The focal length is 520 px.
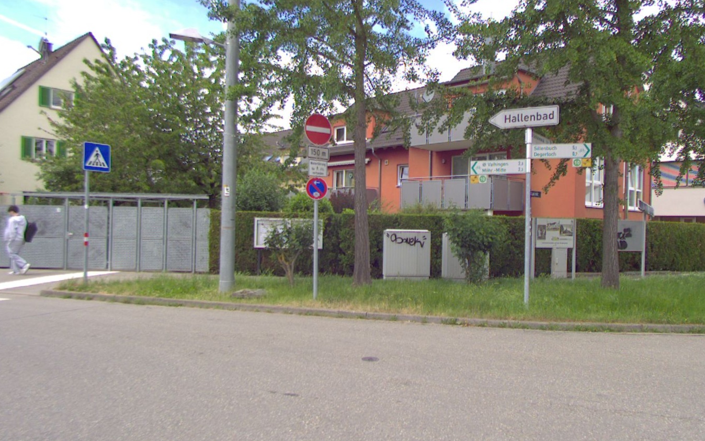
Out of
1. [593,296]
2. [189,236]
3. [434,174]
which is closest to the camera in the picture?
[593,296]

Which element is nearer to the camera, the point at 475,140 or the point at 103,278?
the point at 475,140

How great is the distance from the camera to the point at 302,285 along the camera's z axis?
10.7 meters

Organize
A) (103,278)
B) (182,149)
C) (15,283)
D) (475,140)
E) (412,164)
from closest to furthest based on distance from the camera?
(475,140) < (15,283) < (103,278) < (182,149) < (412,164)

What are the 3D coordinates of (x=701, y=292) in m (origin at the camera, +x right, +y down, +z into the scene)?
(6.75, 1.33, 9.66)

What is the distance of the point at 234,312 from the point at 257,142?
13.5 m

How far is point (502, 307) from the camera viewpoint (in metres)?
8.70

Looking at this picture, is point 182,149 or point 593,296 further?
point 182,149

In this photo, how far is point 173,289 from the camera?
438 inches

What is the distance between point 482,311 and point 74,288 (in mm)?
8584

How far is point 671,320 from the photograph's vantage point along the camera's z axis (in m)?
8.21

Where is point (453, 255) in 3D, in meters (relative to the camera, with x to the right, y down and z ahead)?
(2.49, 0.83, 12.66)

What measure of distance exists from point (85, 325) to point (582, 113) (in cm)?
941

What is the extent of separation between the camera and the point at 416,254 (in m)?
12.7

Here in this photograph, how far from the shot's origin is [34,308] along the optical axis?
9580 millimetres

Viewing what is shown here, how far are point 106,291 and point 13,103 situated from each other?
23055 millimetres

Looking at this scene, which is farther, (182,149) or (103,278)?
(182,149)

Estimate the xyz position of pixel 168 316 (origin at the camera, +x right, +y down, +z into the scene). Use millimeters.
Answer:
(-3066, 1540, 8871)

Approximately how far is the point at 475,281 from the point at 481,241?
86cm

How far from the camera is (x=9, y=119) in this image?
28624mm

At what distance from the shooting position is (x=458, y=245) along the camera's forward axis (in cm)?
1087

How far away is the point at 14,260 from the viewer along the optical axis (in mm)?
14727

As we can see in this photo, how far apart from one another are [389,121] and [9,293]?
942cm
